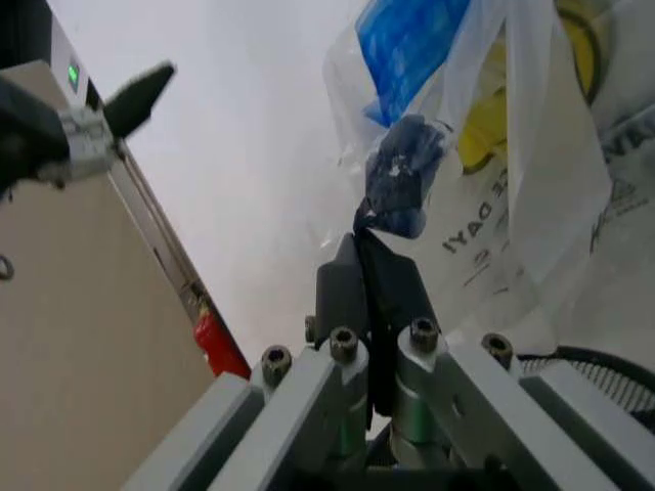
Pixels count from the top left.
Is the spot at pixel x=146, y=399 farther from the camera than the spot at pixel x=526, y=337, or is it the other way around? the spot at pixel x=146, y=399
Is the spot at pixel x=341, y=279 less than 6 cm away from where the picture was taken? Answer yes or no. no
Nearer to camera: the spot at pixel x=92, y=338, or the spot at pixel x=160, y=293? the spot at pixel x=92, y=338
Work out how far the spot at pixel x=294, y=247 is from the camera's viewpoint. 64 cm
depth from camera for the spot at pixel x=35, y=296 165 cm
